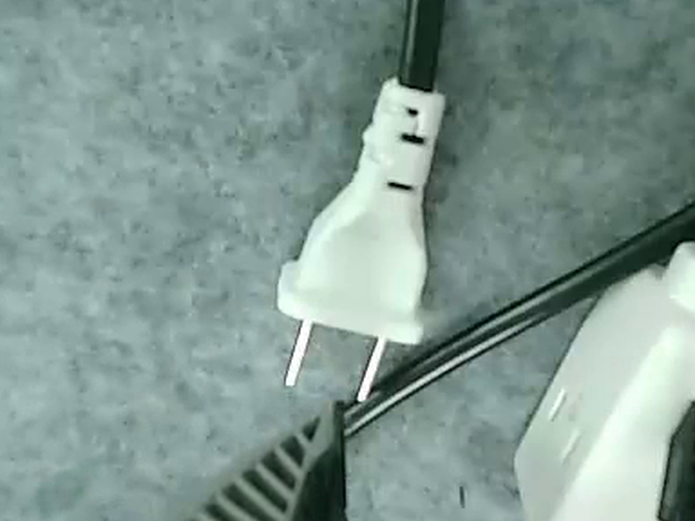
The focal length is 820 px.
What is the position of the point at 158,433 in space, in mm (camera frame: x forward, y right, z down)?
(155, -35, 32)

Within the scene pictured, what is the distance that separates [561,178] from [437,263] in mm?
25

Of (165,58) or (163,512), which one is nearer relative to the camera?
(165,58)

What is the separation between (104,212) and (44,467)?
53mm

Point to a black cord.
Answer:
[547,308]

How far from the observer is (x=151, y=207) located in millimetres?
137

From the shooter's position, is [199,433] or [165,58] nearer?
[165,58]

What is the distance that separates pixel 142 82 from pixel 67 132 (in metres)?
0.014

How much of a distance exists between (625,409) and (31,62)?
0.104m

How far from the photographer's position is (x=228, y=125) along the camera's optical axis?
13.2cm

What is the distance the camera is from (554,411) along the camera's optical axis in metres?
0.144

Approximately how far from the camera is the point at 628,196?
13.4 cm

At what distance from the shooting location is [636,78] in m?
0.126

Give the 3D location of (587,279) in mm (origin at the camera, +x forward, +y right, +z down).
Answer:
(136, 41, 3)

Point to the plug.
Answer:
(357,252)

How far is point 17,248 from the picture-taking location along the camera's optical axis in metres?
0.141

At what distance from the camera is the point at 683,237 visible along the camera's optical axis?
13.2 centimetres

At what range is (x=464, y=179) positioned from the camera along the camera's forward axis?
134mm
